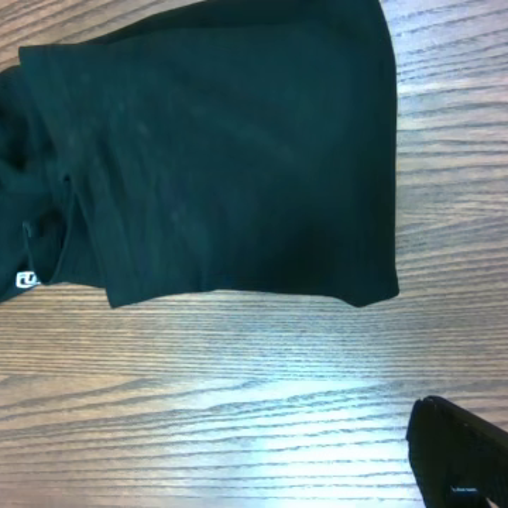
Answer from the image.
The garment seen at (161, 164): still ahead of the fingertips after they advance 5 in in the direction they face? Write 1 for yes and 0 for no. 1
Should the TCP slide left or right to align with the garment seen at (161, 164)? Left.
